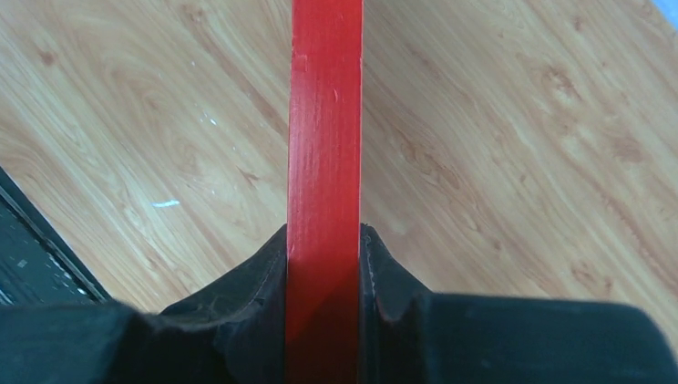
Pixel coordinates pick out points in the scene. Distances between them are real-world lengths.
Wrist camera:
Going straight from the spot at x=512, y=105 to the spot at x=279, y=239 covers sixteen inches.
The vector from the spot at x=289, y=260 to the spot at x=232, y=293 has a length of one inch.
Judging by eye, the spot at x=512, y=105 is eighteen inches from the camera.
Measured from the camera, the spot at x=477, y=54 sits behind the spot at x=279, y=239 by thirteen inches.
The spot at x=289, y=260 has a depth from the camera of four inches.
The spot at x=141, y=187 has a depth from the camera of seventeen inches.
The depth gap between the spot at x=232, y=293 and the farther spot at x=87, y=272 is fourteen inches.
